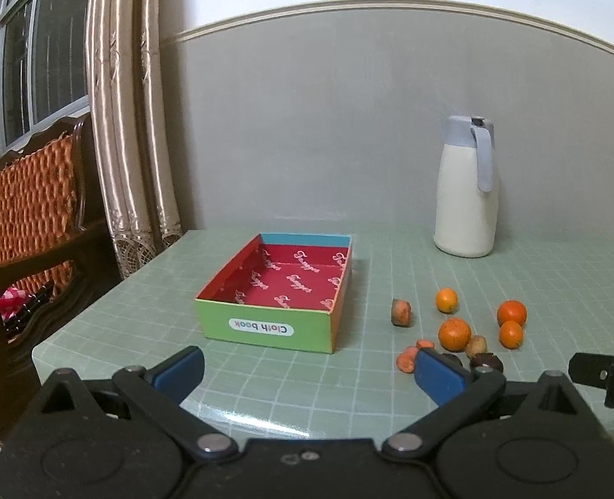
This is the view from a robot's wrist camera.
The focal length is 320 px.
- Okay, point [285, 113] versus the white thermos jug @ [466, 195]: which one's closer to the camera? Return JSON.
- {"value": "white thermos jug @ [466, 195]"}
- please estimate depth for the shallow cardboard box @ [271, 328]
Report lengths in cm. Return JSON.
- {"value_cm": 35.2}
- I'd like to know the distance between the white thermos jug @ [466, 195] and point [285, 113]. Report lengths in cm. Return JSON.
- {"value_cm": 43.6}
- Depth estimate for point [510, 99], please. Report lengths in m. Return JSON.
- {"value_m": 0.558}
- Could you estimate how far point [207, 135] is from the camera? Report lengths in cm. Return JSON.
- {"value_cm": 76.4}
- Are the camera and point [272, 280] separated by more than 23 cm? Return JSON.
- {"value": true}
